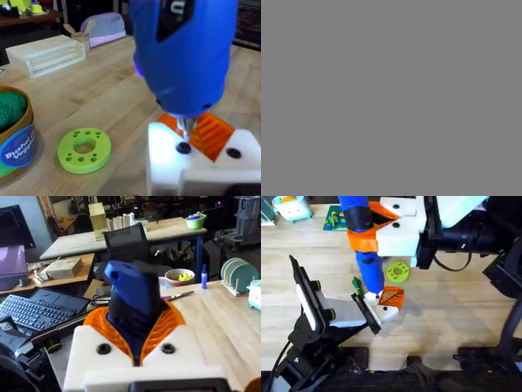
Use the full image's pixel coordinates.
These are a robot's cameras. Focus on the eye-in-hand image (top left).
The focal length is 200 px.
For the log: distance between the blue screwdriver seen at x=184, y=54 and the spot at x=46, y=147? About 343 millimeters
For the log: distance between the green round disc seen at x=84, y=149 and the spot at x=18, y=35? About 2208 millimeters
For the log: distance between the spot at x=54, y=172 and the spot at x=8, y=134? About 103 millimeters
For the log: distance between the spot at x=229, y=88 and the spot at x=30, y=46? About 584 millimeters
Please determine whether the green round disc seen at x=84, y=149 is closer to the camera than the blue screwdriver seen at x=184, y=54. No
